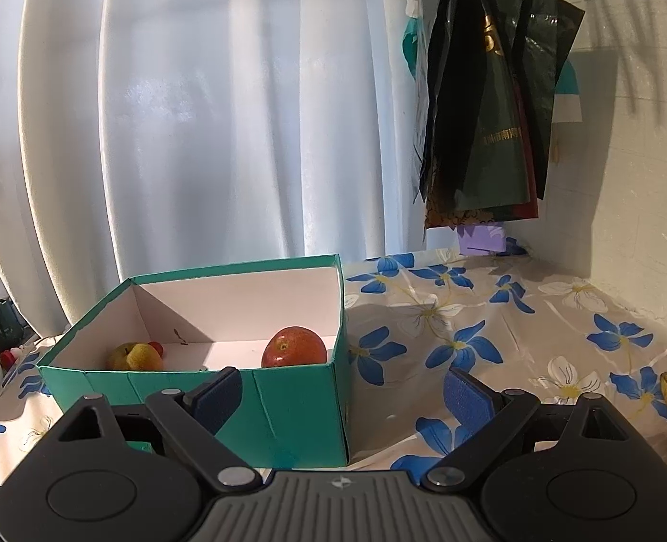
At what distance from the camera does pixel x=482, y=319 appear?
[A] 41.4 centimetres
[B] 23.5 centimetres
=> [A]
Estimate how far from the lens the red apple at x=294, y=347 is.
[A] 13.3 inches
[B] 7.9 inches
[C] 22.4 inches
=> [A]
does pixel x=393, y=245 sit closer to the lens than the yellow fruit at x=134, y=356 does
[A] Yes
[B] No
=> [B]
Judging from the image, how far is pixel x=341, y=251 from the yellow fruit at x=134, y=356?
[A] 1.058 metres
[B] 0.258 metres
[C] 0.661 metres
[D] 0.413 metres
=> [D]
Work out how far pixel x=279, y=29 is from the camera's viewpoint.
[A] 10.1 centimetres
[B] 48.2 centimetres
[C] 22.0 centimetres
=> [B]
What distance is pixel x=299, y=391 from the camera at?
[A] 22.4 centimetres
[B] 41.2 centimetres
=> [A]
